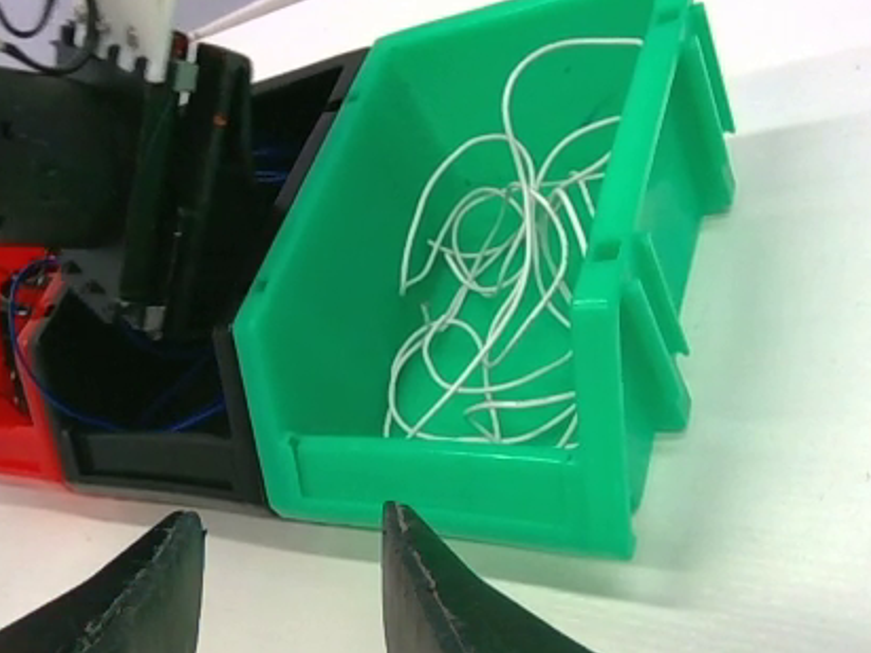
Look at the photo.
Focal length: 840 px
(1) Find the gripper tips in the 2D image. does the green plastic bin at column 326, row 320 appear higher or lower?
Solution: The green plastic bin at column 326, row 320 is higher in the 2D image.
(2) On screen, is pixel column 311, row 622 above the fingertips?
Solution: No.
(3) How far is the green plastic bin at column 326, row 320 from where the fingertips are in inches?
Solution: 5.8 inches, roughly.
